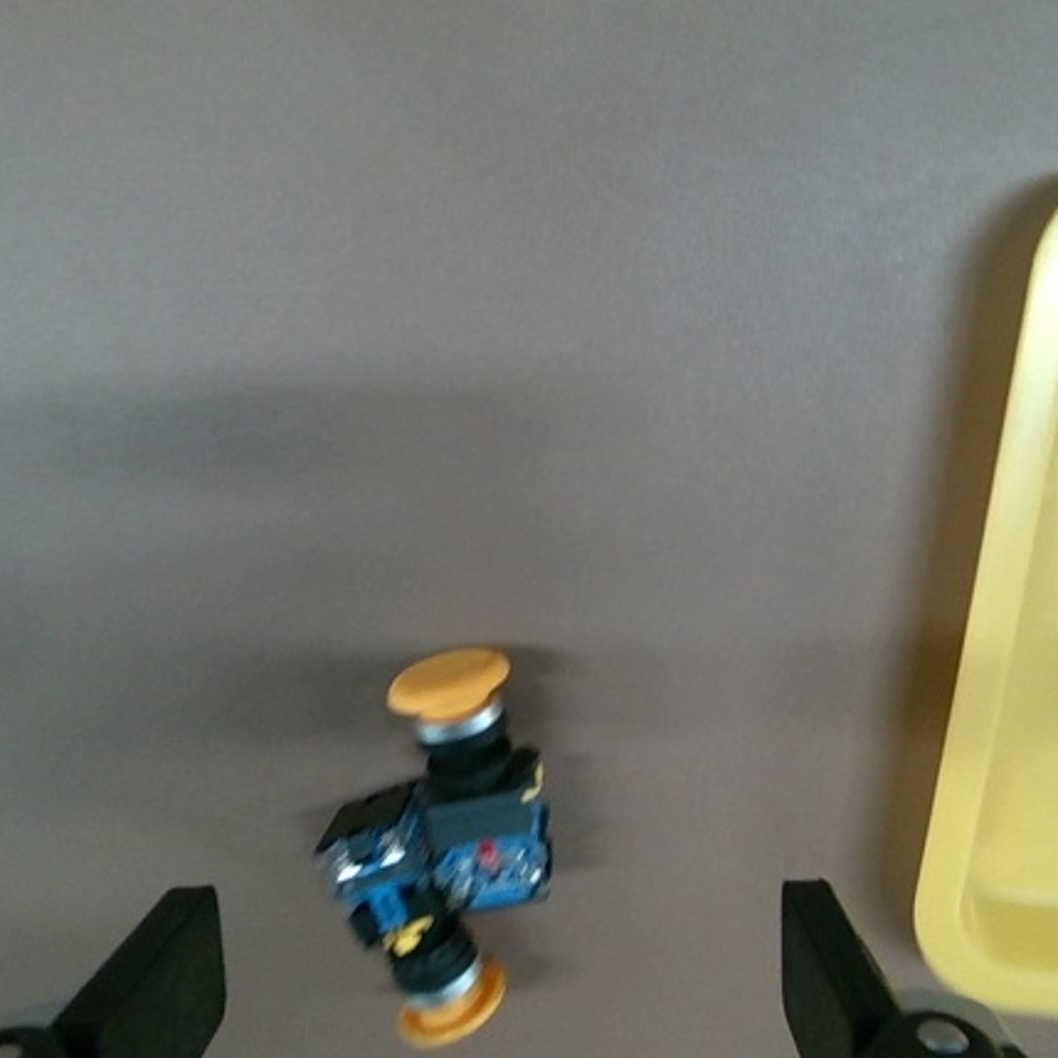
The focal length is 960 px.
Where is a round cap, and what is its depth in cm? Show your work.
Location: (447, 686)
Endpoints: (390, 686), (499, 686)
Size in the image = 499 - 390 = 109 px
Physical size ~ 3.6 cm
Distance = focal length * physical size / size in the image = 960 * 3.6 / 109 = 31.7 cm
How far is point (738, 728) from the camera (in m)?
0.320
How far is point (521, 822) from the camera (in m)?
0.302
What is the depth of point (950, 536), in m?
0.302
